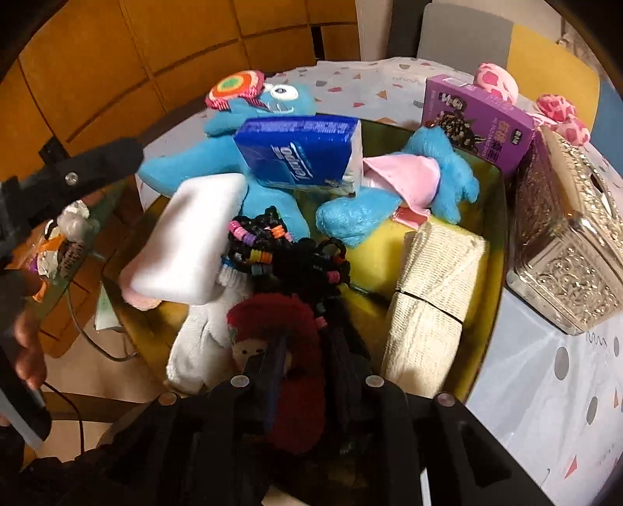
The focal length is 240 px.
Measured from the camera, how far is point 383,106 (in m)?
0.322

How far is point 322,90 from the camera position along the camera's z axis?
0.397m

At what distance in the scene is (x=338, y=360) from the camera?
3.50 inches

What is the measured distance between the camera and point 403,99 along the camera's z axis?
33.2 cm

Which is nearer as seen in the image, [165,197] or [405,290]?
[405,290]

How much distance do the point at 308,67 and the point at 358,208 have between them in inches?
28.30

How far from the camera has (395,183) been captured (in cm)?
14.1

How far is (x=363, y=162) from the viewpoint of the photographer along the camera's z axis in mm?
155

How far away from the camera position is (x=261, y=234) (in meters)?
0.137

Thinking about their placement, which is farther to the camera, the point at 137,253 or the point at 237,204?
the point at 137,253

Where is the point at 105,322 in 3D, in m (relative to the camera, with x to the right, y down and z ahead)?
(-0.641, 0.159, 0.552)

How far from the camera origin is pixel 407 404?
0.210 feet

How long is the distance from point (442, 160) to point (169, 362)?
237 mm

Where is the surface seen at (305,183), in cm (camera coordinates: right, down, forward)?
(0.0, -5.8, 14.8)

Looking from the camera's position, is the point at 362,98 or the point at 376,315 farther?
the point at 362,98

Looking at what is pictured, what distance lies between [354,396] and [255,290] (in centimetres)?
9.3

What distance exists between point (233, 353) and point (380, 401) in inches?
3.73

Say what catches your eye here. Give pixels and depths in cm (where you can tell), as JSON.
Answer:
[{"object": "cream knitted roll", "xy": [432, 295], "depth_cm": 10.8}, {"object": "purple box", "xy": [479, 116], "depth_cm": 14.6}, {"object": "yellow sponge", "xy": [373, 256], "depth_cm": 14.8}, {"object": "small red-haired doll", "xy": [280, 331]}, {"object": "blue tissue pack", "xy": [304, 152], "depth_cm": 11.9}, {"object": "ornate metal box", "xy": [568, 249]}]
